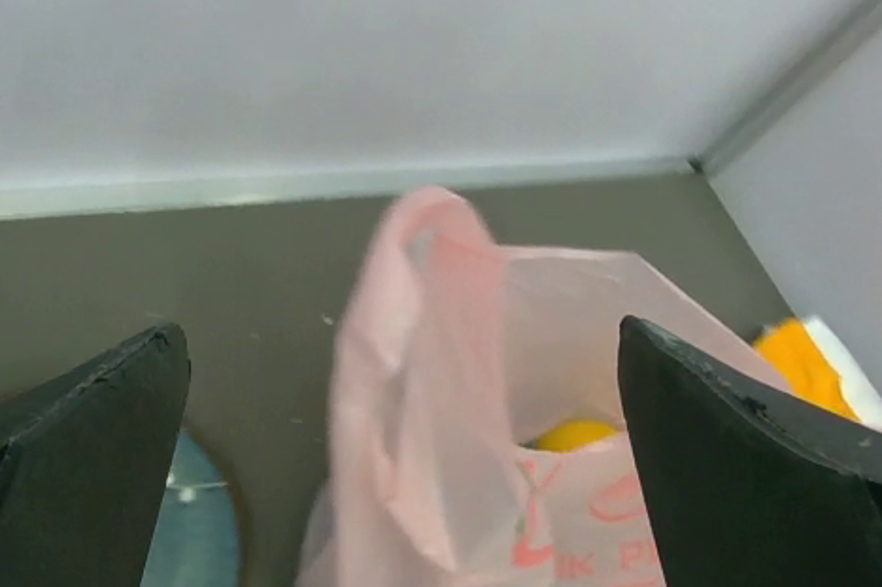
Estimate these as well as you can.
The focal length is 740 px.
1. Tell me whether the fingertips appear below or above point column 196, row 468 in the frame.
above
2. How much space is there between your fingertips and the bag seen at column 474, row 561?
approximately 0.200 meters
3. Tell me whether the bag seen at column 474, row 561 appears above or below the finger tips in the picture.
below
